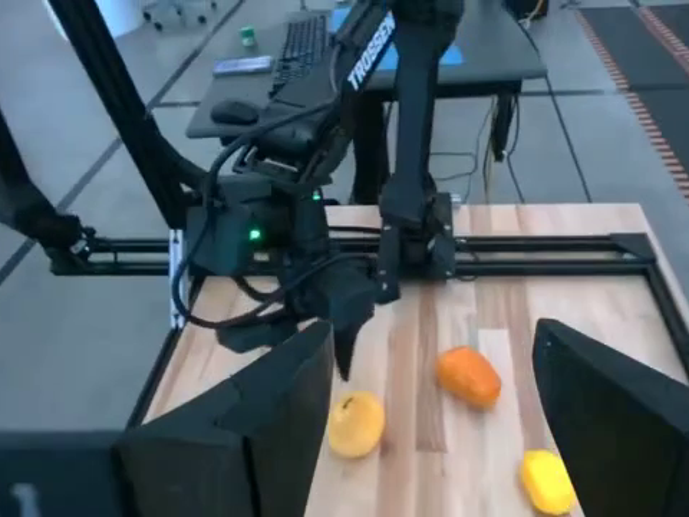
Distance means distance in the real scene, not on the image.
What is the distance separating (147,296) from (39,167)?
1505mm

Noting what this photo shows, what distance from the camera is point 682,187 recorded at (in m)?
2.097

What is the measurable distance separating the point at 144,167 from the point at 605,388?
680 mm

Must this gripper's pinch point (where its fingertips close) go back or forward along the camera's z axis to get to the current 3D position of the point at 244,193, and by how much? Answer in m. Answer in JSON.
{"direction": "forward", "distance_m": 0.273}

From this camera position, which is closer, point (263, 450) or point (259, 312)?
point (263, 450)

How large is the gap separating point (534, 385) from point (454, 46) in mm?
778

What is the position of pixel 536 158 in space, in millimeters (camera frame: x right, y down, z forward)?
(1036, -540, 2406)

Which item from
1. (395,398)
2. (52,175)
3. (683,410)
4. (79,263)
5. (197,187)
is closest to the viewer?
(683,410)

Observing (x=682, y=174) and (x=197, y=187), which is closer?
(x=197, y=187)

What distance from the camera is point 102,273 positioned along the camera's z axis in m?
0.850

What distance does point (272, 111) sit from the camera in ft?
1.403

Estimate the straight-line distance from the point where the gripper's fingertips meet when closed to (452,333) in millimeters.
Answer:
592

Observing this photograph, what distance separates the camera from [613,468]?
2.74 inches

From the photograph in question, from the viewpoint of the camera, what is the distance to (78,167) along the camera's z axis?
9.289 feet

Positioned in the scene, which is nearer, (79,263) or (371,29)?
(371,29)

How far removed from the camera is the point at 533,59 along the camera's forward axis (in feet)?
3.100

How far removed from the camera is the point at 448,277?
0.724 metres

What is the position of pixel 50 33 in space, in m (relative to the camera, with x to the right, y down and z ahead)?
(-2.722, -2.097, 4.584)

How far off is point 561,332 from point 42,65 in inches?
195.62

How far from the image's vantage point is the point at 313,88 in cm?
43.1

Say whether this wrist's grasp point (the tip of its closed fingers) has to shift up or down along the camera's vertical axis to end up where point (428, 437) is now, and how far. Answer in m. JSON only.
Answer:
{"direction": "down", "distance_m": 0.206}

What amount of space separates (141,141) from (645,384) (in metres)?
0.668

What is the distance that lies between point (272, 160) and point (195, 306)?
44.1cm

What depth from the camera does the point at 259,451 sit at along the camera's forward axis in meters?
0.062

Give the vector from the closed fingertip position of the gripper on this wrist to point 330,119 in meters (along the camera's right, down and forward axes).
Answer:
(-0.033, -0.140, 0.303)

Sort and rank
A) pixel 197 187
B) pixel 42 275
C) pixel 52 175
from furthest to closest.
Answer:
pixel 52 175 → pixel 42 275 → pixel 197 187

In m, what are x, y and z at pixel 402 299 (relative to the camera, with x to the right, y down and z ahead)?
(0.094, 0.065, 0.736)
